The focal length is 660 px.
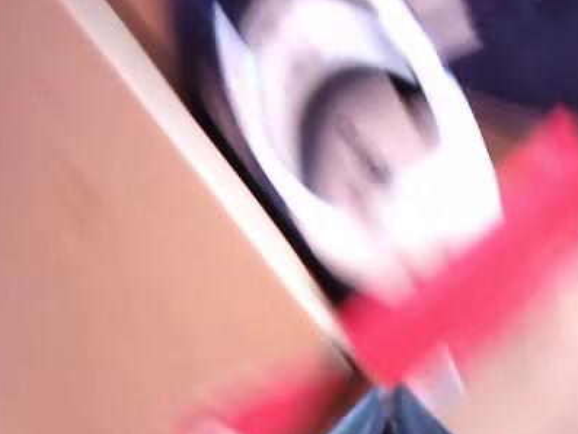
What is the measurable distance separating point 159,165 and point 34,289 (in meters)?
0.091

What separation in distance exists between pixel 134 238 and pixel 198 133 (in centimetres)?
4.0

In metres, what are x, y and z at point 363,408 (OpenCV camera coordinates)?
(0.013, 0.034, 0.116)

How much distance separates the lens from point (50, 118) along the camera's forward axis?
24.9 centimetres

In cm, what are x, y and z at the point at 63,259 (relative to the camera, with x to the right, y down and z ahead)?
(-8.0, 1.6, 24.9)

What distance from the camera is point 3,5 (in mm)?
266

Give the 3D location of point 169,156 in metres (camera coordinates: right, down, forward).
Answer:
(-0.035, -0.018, 0.205)

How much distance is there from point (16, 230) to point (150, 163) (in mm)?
89

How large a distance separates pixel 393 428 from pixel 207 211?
0.337 feet

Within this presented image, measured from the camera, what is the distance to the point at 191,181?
7.85 inches

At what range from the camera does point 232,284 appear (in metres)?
0.189

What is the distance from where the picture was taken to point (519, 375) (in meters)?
0.246

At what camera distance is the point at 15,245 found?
27.2cm

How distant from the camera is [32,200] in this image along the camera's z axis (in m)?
0.260

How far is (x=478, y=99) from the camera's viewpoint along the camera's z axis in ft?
0.997

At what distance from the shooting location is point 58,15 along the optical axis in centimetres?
24.1

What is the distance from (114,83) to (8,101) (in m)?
0.069
